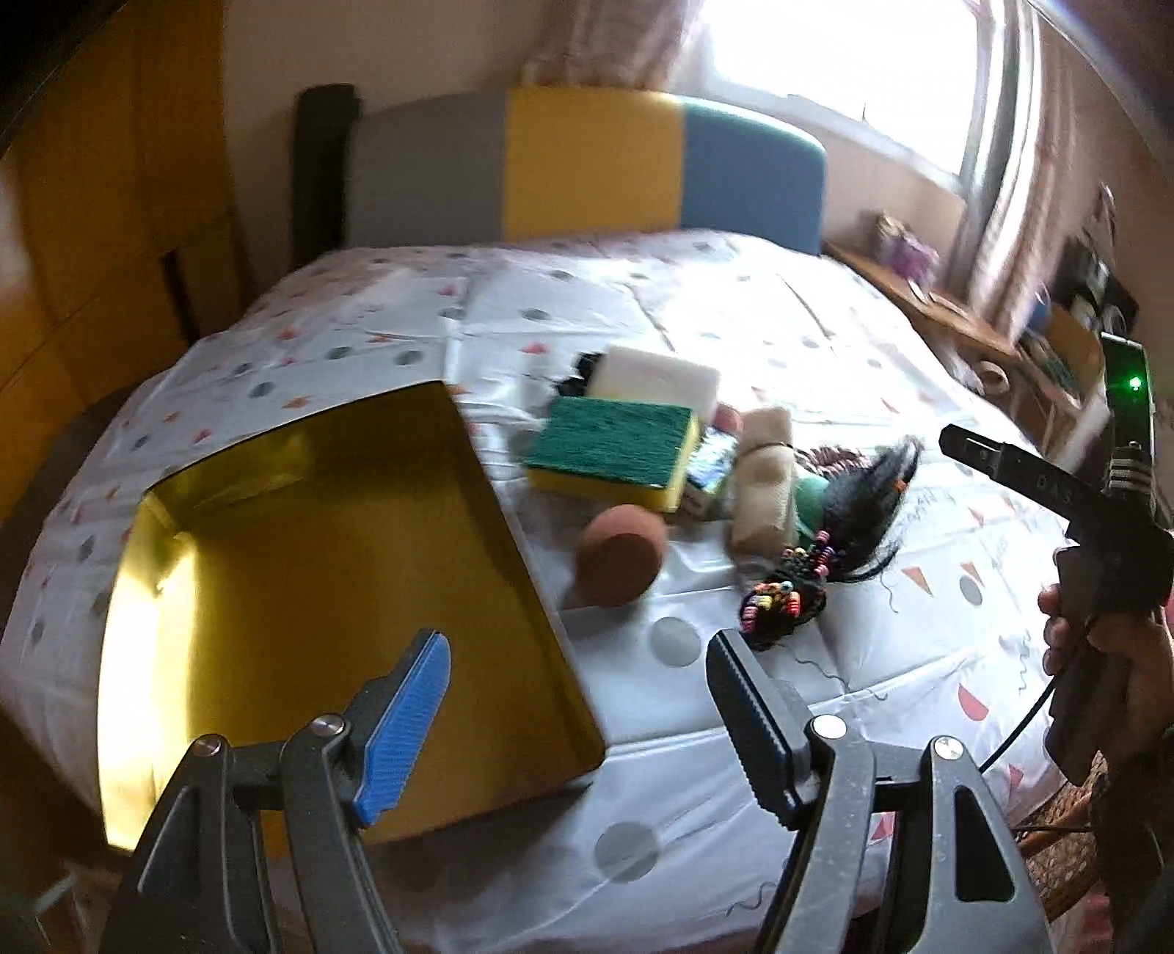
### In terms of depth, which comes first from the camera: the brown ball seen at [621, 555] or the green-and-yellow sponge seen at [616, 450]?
brown ball

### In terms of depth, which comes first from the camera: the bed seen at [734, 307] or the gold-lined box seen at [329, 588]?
gold-lined box

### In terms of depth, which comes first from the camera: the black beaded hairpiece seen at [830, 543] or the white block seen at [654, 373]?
black beaded hairpiece

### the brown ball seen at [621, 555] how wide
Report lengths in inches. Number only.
1.9

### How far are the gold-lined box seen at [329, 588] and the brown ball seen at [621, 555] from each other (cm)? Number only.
18.2

